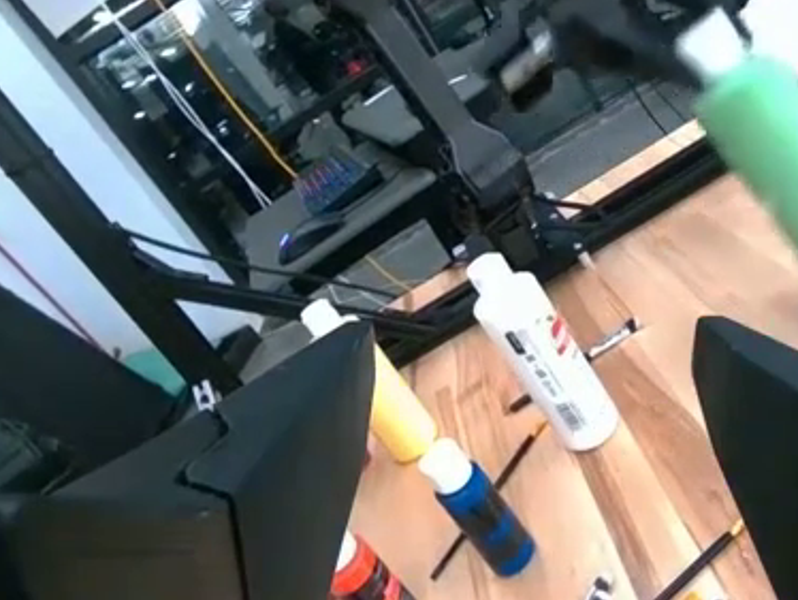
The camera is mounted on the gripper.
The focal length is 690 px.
Question: pointing at the orange-red bottle: required horizontal and vertical move
Use metres. Round it.
Answer: I'd say 0.08 m to the left and 0.30 m down.

Question: Along the approach direction, how far is the orange-red bottle past the fingertips (metres)? Round it.
Answer: Roughly 0.23 m.

